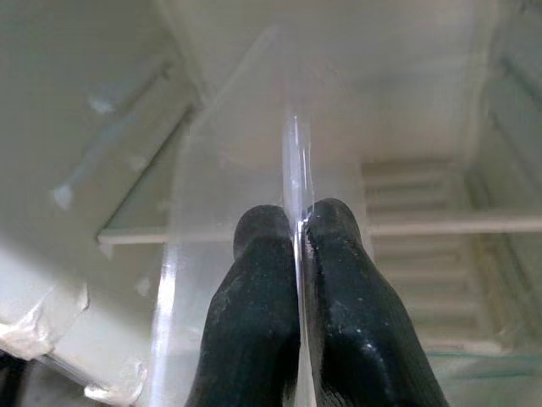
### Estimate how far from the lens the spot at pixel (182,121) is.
Roughly 41.2 cm

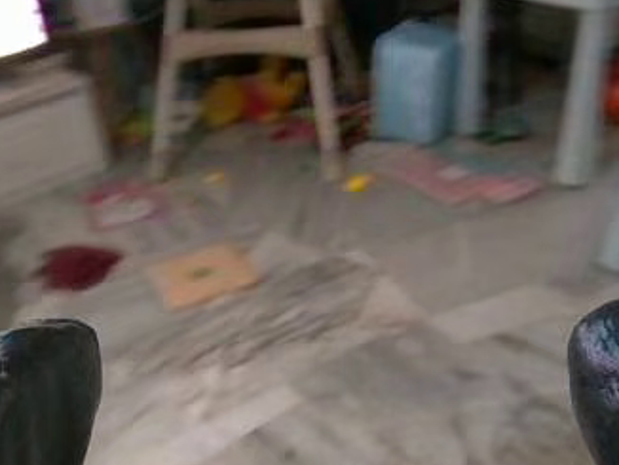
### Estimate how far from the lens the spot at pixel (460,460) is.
Roughly 115.0 cm

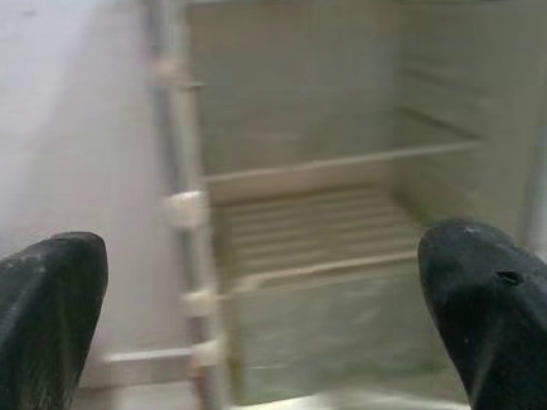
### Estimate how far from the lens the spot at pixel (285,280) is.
Roughly 74.5 cm

